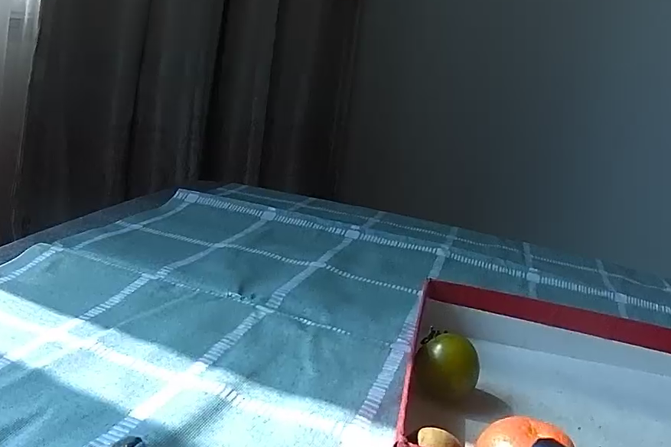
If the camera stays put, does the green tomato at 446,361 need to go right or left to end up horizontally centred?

left

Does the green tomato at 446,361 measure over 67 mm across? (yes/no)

no

